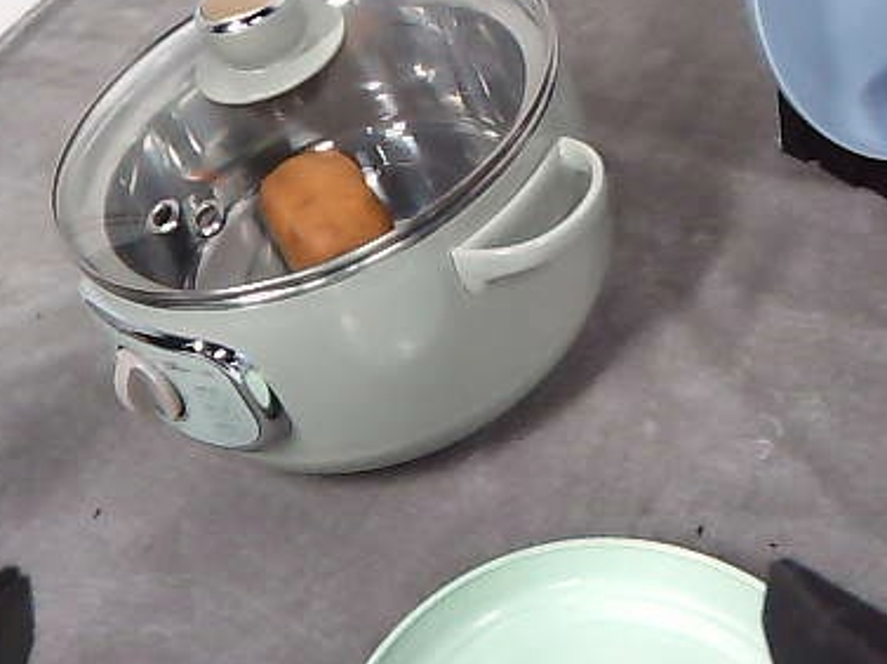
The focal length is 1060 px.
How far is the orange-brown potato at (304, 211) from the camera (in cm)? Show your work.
Physical span ≈ 5.2 cm
Edge pixels: (268, 230), (365, 181)
Span in the image = √((365 - 268)² + (230 - 181)²) = 109 px
Distance = focal length · physical span / span in the image = 1060 · 5.2 / 109 = 50.6 cm
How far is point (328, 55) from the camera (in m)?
0.45
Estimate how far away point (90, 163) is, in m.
0.52
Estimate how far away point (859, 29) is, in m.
0.49
